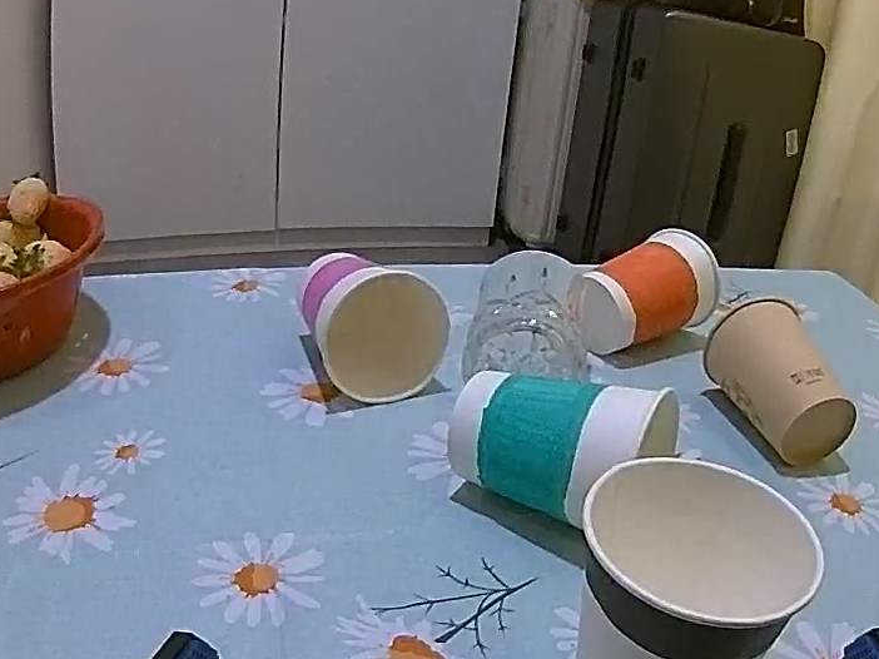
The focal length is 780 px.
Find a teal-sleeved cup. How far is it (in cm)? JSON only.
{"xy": [559, 446], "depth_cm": 33.0}
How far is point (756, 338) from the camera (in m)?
0.442
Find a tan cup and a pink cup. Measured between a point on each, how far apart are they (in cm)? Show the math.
Tan cup: pixel (784, 380), depth: about 41.9 cm
Pink cup: pixel (373, 327), depth: about 41.0 cm
Gap across the image: about 22.9 cm
Depth gap = 41.9 - 41.0 = 0.9 cm
Distance = sqrt(gap across the image^2 + depth gap^2) = sqrt(22.9^2 + 0.9^2) = 22.9 cm
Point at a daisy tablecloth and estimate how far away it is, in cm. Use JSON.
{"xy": [233, 503], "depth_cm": 34.2}
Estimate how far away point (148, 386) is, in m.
0.411
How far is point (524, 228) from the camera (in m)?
1.719
